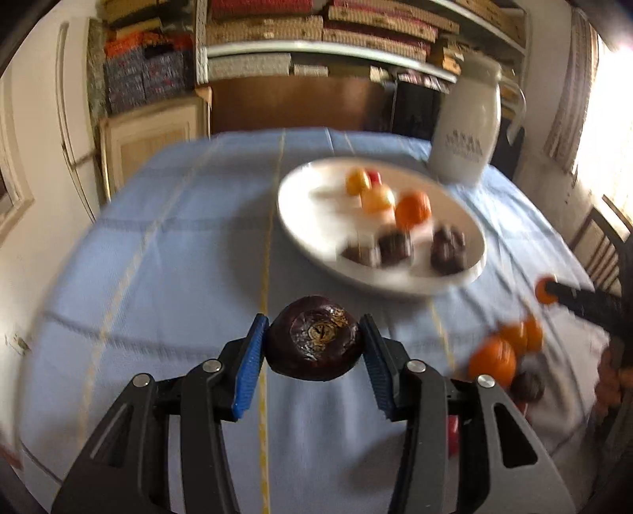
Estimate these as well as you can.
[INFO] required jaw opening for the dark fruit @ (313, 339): 0.038 m
